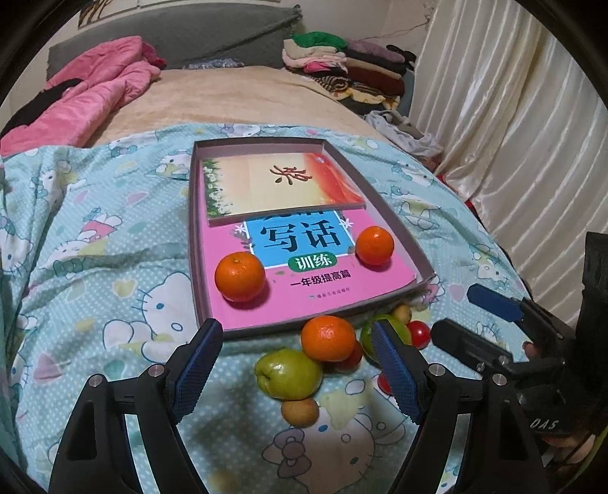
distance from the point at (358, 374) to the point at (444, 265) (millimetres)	198
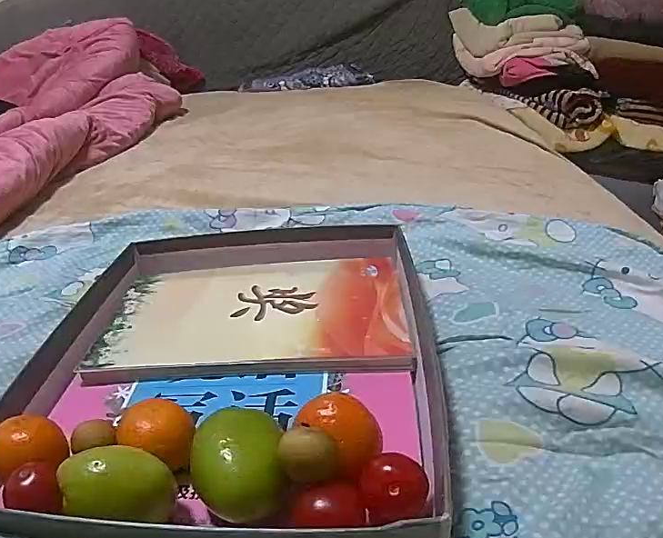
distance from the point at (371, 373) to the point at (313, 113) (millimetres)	1021
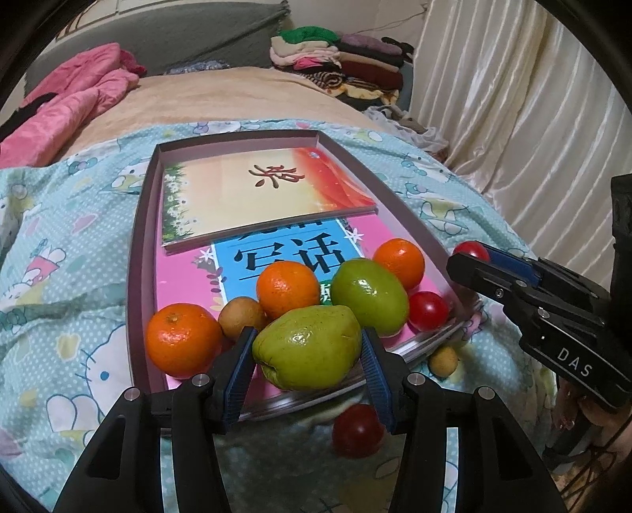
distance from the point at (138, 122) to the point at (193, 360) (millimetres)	525
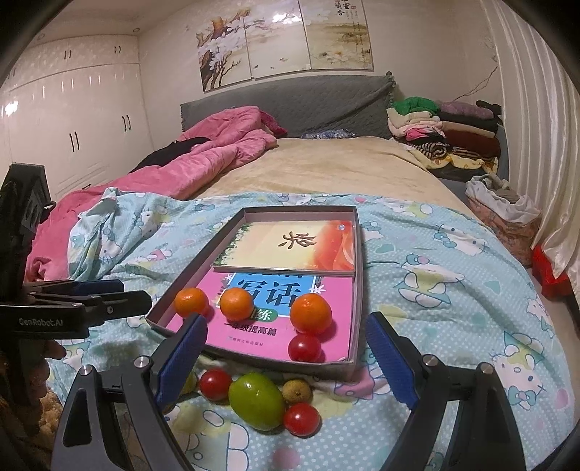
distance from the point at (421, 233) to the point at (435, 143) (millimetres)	1272
